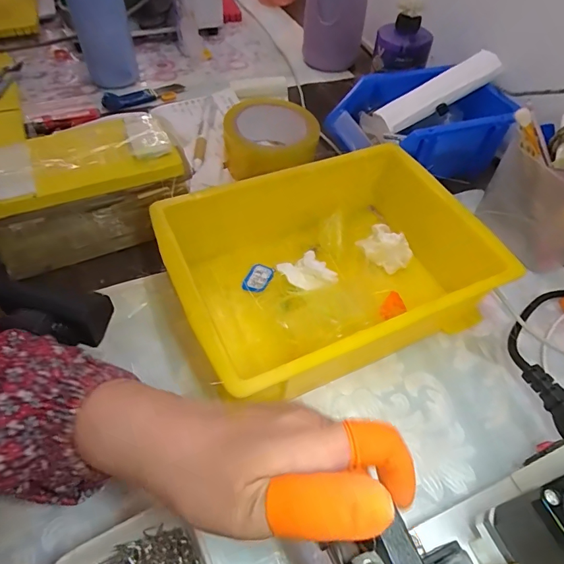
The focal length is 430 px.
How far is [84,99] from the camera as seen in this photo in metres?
0.59

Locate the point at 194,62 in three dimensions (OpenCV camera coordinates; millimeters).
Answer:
(-134, -335, 660)

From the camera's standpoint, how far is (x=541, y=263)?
419 millimetres

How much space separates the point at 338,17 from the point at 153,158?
383 mm

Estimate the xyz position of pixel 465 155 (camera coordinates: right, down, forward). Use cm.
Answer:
(20.3, -14.0, 47.8)

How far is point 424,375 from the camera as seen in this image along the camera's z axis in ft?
1.13

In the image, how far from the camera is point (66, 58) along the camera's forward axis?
0.67 meters

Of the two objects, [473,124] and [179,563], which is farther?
[473,124]

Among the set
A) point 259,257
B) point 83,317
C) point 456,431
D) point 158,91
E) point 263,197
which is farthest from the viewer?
point 158,91

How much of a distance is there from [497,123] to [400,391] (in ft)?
0.99

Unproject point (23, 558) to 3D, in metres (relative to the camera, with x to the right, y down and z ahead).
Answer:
(-0.153, 0.163, 0.255)

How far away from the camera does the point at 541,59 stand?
0.46m

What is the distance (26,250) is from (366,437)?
1.035ft

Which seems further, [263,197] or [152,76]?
[152,76]

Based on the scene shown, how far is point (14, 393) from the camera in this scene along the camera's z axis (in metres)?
0.20

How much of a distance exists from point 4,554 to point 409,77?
22.06 inches

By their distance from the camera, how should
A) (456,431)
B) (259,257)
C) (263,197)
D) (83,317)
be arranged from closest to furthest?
1. (83,317)
2. (456,431)
3. (263,197)
4. (259,257)

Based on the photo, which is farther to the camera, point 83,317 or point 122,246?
point 122,246

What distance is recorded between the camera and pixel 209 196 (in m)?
0.35

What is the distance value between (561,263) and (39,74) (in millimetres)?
708

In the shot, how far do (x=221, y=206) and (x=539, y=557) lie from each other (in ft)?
1.00

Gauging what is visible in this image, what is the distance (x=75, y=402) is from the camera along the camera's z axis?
201mm

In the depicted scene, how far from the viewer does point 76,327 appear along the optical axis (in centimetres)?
27.6
